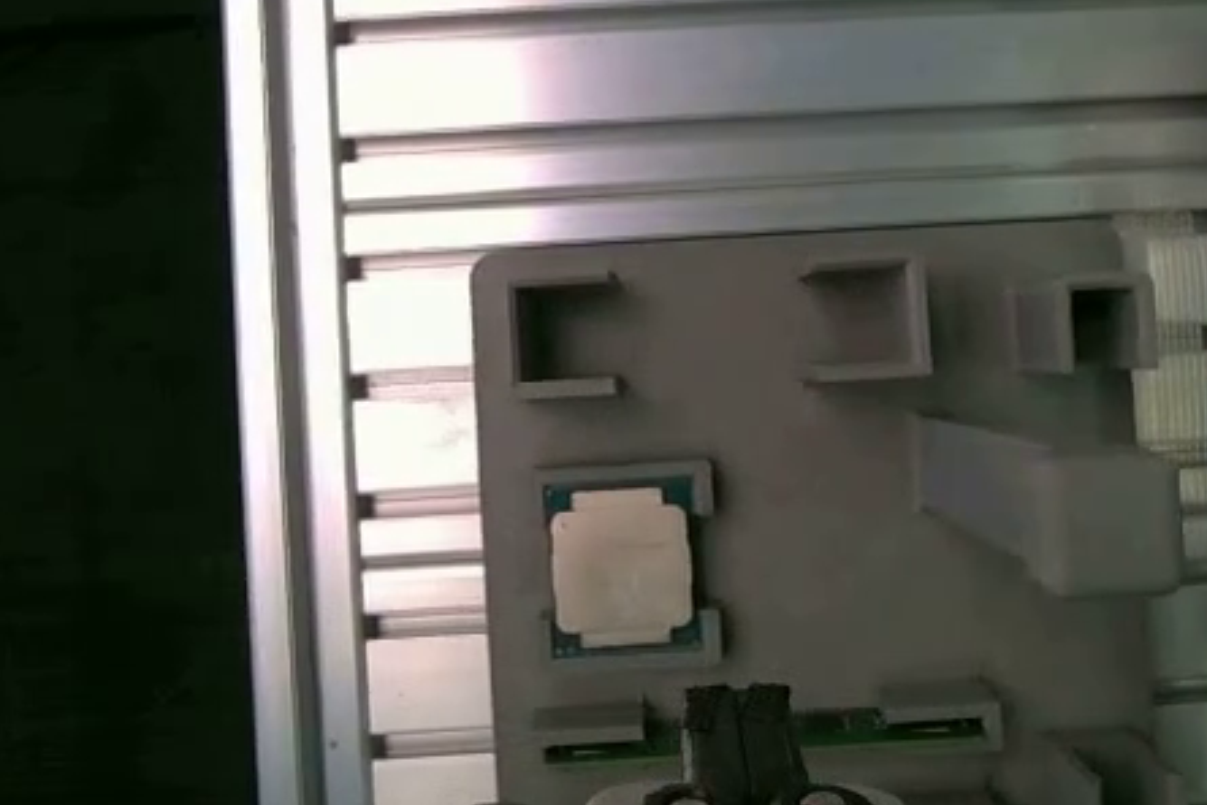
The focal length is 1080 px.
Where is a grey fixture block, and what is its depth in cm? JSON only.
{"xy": [1086, 519], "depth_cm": 21.6}
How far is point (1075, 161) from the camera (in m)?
0.366
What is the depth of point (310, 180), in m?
0.360
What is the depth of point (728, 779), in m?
0.137
